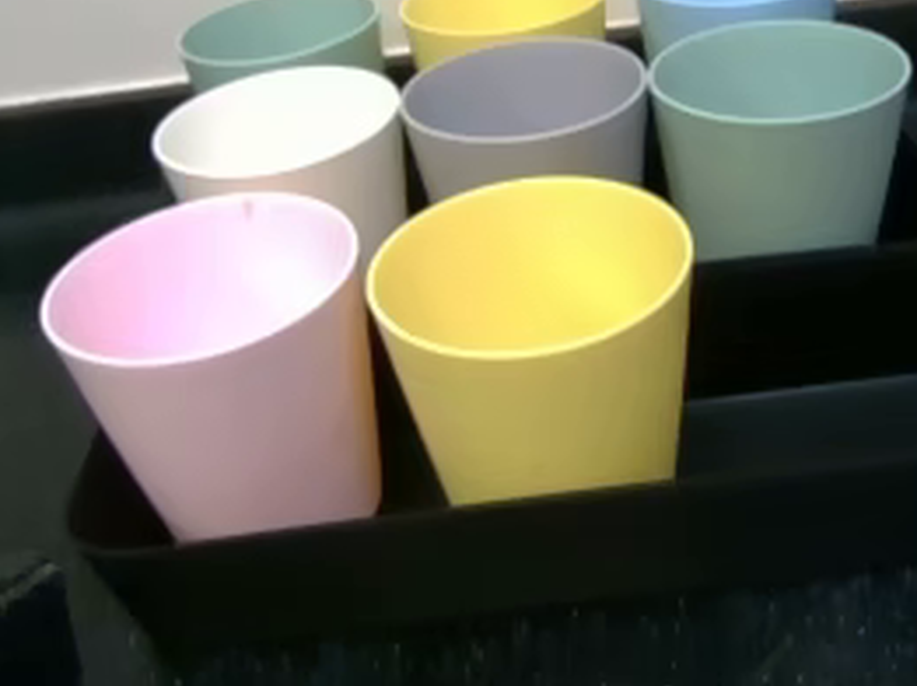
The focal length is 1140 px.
If you cut the photo vertically between the yellow cup at (533, 274) and the pink cup at (201, 309), would the pink cup at (201, 309) be on the left-hand piece? Answer: yes
Which way would you flick the yellow cup at (533, 274), right or left from the camera's view, to widen its gap to the pink cup at (201, 309)? Answer: right
If the camera pans right, will the black tray at (915, 397) drift toward the middle of the frame? Answer: yes
Is the pale green cup at (775, 89) closer to the image's right edge than to its left edge? Answer: yes
